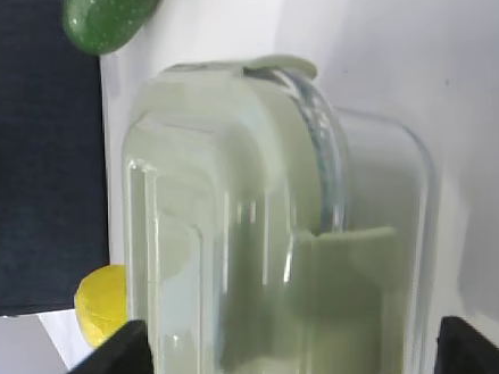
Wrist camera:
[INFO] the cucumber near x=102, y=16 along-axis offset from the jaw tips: 207 millimeters
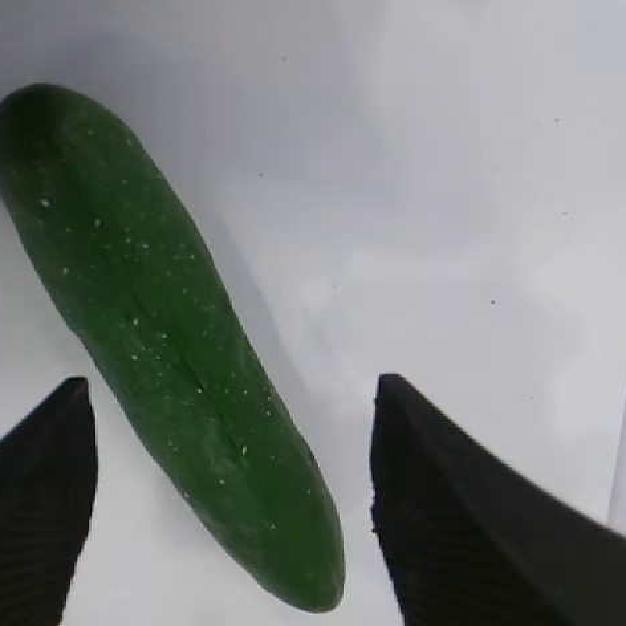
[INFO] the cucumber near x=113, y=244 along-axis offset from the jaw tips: 51 millimeters
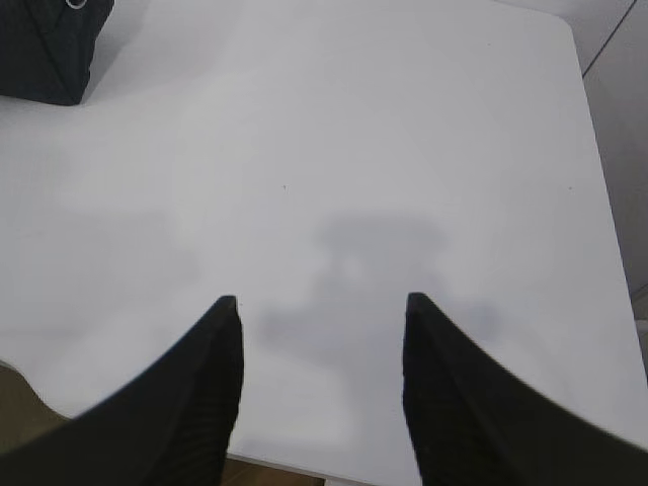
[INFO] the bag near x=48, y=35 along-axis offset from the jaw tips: 321 millimeters
